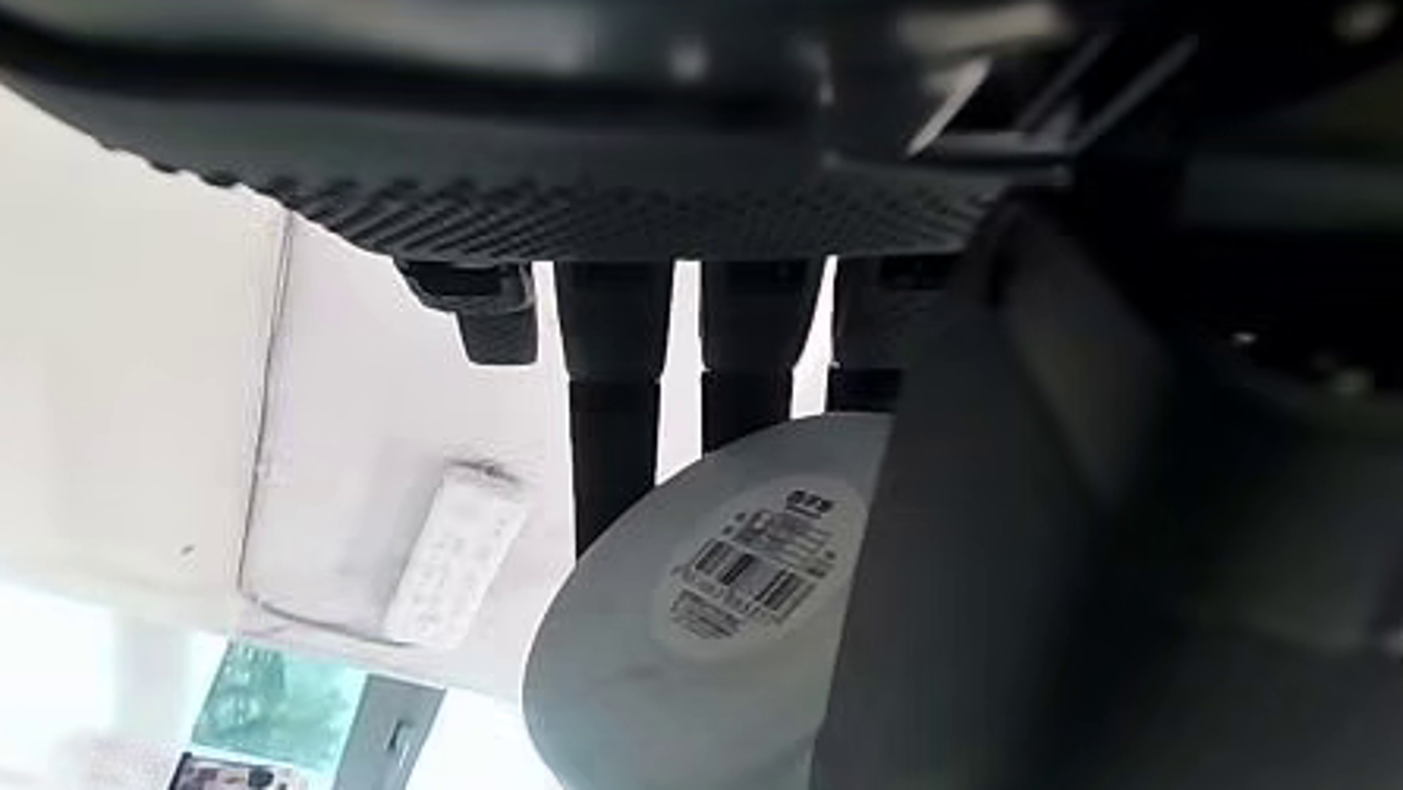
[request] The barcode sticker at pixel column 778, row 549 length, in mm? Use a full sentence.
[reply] The longest side of the barcode sticker at pixel column 778, row 549 is approximately 32mm.
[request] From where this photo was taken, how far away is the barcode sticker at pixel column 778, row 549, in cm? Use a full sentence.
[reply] From the viewpoint of this photo, the barcode sticker at pixel column 778, row 549 is 11.9cm away.
